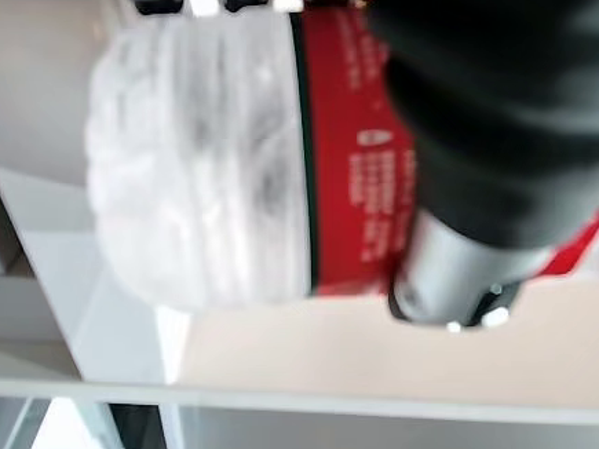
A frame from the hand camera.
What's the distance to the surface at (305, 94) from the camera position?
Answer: 8.1 cm
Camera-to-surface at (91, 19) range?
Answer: 9.9 cm
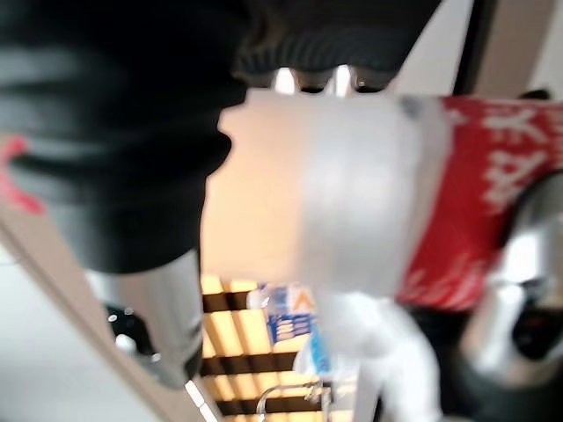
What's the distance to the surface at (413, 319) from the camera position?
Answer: 11.4 cm
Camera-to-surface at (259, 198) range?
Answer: 8.6 cm
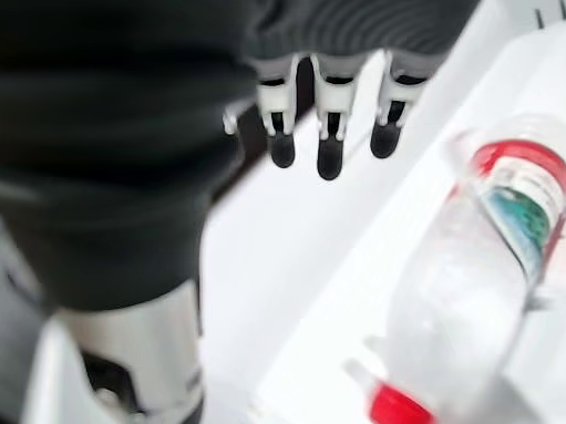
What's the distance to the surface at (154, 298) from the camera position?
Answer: 6.9 cm
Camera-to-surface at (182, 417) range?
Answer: 8.8 cm
